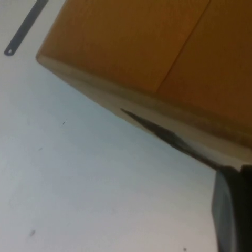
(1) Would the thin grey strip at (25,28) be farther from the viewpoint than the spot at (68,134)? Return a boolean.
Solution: True
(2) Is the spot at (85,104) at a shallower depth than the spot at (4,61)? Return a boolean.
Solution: True
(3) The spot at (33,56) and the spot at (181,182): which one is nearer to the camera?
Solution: The spot at (181,182).
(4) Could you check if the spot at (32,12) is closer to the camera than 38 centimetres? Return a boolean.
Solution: False
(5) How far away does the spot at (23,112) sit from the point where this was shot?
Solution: 52.4 centimetres.
